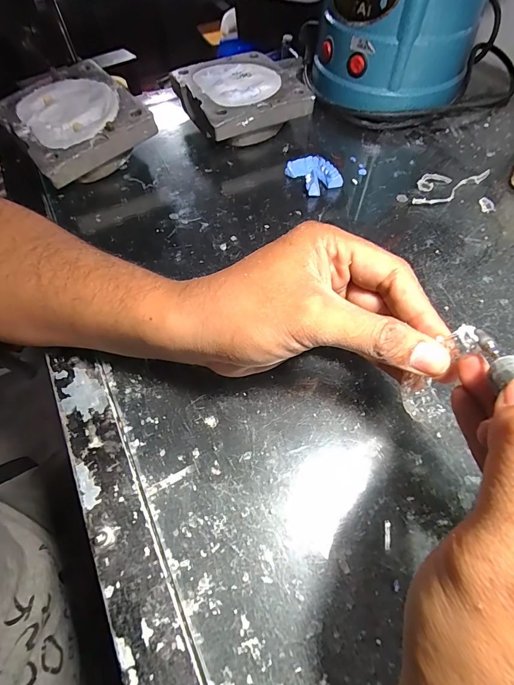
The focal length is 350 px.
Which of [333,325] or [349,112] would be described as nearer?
[333,325]

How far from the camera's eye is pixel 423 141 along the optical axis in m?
0.378

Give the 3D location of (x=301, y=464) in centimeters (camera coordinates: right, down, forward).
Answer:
(2.6, 7.2, 20.5)

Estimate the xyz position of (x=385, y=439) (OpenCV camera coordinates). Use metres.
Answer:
(0.079, 0.059, 0.213)

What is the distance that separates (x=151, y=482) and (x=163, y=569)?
0.044m

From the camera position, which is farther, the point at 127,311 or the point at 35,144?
the point at 35,144

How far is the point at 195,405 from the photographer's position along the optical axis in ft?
0.738

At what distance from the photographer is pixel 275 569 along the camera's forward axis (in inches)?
7.06

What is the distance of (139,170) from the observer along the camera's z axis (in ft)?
1.195

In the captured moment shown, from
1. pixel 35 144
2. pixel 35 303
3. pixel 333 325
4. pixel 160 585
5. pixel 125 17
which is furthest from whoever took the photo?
pixel 125 17

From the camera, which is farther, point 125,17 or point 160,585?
point 125,17

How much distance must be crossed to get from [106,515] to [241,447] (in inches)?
3.30

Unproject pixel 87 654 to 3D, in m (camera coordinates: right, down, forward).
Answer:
(-0.163, 0.301, 0.334)

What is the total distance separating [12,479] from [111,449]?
358mm

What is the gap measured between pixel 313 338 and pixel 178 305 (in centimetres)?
7.1

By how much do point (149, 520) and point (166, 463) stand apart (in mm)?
31

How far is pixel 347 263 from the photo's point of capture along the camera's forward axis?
0.175 metres

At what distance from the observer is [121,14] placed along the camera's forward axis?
0.748m

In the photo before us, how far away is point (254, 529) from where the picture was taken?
7.40 inches

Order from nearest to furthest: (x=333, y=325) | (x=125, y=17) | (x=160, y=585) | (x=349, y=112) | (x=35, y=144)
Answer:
1. (x=333, y=325)
2. (x=160, y=585)
3. (x=35, y=144)
4. (x=349, y=112)
5. (x=125, y=17)

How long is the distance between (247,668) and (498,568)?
136mm

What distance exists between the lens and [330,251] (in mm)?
174

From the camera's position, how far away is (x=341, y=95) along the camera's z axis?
1.278ft
